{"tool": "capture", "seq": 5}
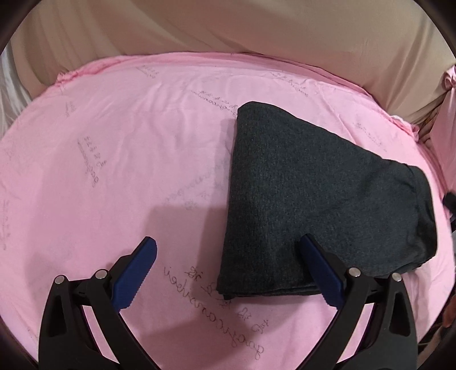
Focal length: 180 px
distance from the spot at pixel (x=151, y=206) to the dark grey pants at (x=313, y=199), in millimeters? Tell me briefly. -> ~147 millimeters
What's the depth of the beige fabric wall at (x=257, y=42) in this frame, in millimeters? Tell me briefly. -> Maybe 326 millimeters.
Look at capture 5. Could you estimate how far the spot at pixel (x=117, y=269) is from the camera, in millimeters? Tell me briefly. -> Maybe 69 millimeters.
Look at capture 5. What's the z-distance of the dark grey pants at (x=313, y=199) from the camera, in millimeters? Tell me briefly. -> I'd estimate 138 millimeters.
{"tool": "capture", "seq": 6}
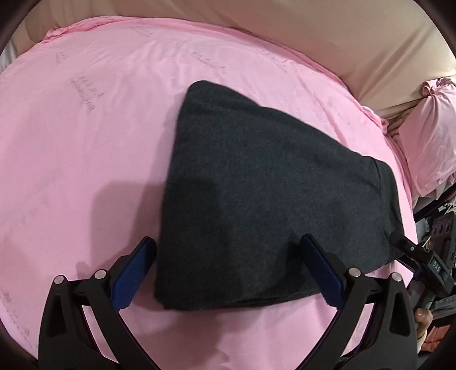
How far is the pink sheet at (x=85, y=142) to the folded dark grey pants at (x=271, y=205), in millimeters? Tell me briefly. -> Looks like 181 millimeters.
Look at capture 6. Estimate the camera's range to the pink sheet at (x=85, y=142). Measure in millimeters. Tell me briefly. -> 126 millimeters.
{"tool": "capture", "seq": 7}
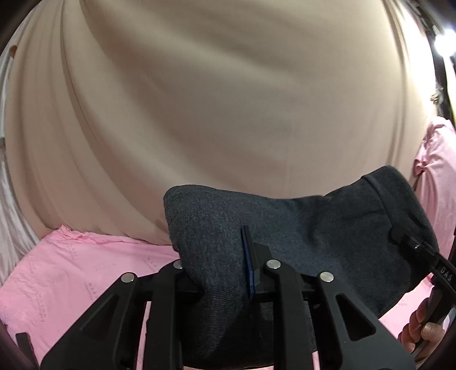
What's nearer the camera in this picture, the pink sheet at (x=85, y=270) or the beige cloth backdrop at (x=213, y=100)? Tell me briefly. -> The beige cloth backdrop, by the look of it.
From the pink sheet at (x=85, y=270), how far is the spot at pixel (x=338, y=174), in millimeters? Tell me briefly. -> 760 millimeters or so.
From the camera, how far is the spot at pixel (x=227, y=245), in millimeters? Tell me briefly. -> Somewhere near 93 millimeters.
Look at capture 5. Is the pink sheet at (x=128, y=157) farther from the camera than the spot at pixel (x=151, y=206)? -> yes
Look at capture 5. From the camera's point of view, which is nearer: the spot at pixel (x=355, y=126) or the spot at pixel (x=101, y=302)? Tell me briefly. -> The closer one is the spot at pixel (x=101, y=302).
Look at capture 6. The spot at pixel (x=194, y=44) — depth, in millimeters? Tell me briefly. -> It's about 297 millimeters away.
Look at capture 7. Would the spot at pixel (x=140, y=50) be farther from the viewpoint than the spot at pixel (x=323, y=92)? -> no
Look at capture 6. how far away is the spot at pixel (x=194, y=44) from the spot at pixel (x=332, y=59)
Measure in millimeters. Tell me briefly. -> Straight line: 435 millimeters.
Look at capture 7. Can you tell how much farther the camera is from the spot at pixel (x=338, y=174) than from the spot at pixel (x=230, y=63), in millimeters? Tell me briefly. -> About 138 millimeters.
